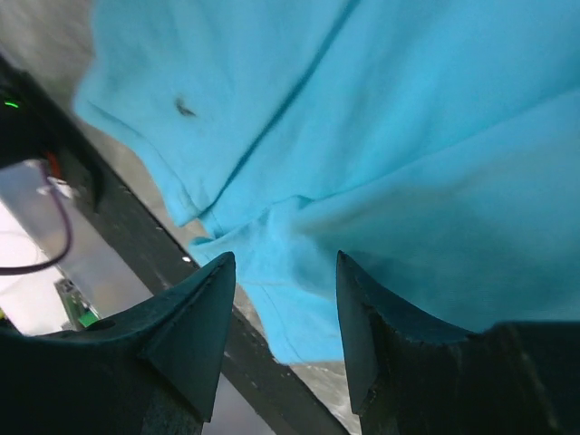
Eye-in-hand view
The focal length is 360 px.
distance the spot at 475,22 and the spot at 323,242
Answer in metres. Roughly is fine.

0.10 metres or so.

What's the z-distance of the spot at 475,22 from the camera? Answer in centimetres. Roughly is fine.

Around 9 centimetres.

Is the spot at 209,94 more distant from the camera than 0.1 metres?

Yes

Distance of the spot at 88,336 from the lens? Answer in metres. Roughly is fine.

0.06 metres.

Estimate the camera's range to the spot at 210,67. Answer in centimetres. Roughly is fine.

16 centimetres from the camera.

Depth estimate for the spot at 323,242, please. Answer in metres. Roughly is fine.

About 0.16 metres.

